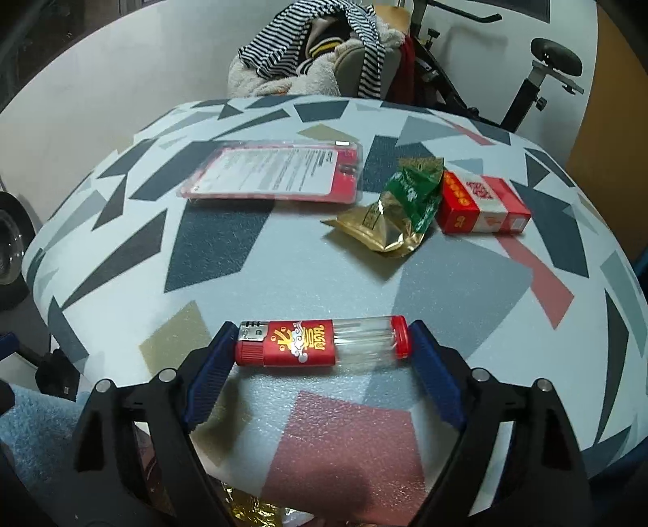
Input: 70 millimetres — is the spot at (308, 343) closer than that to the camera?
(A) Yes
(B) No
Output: B
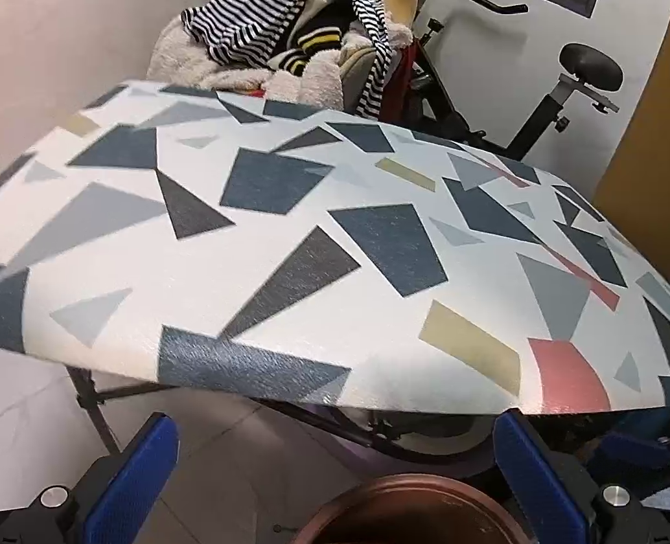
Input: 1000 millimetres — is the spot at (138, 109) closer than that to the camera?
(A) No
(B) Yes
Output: B
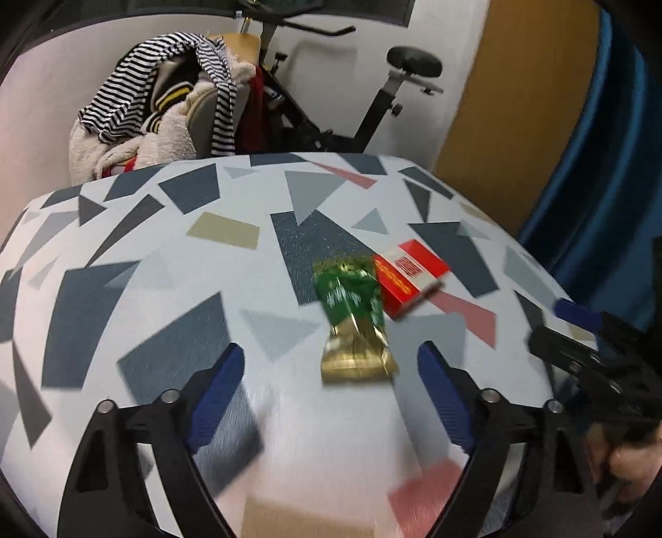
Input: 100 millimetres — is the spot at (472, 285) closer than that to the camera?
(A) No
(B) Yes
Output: A
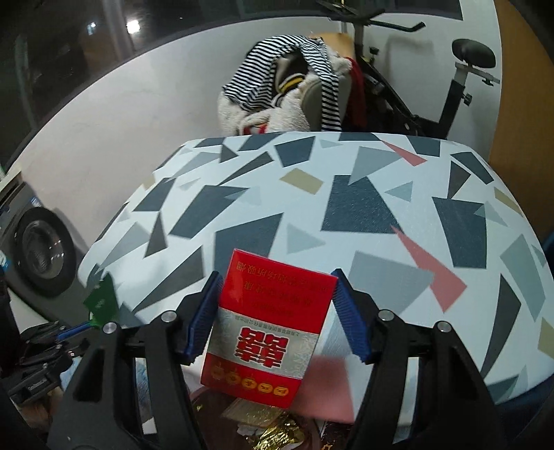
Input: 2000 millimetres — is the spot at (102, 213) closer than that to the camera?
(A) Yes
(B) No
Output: A
